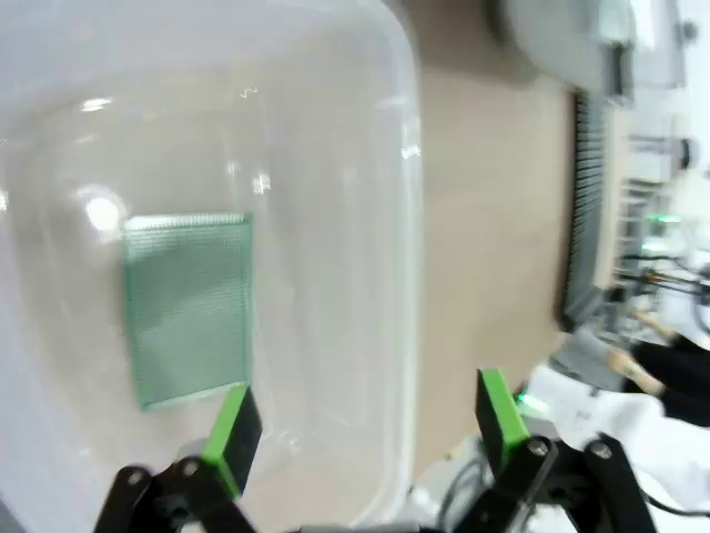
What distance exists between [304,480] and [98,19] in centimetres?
38.4

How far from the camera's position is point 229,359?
0.26 m

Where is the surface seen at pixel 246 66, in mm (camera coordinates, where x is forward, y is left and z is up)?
(217, 66, 125)

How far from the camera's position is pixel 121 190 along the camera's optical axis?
0.622ft

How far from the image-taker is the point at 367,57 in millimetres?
171

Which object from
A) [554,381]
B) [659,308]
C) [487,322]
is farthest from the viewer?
[659,308]

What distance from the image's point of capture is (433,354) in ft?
1.39

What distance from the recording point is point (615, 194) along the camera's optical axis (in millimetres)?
777

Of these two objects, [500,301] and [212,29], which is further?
[500,301]

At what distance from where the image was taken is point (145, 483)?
88 mm

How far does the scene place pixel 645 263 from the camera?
204.3 centimetres

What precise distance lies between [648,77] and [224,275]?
4.16m

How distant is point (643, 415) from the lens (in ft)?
2.42

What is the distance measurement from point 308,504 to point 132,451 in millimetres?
194

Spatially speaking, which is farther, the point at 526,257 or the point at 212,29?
the point at 526,257

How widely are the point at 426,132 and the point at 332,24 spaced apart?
0.596 ft

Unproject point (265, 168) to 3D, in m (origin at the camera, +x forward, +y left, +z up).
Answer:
(0.244, 0.056, 0.066)

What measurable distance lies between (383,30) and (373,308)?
0.483ft

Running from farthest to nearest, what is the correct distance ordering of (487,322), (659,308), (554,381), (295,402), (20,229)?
(659,308), (554,381), (487,322), (295,402), (20,229)

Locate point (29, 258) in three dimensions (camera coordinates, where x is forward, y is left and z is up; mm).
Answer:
(162, 171, 7)

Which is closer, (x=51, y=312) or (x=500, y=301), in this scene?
(x=51, y=312)

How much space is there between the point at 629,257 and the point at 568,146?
199.2cm

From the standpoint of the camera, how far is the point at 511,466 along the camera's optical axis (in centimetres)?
8.4
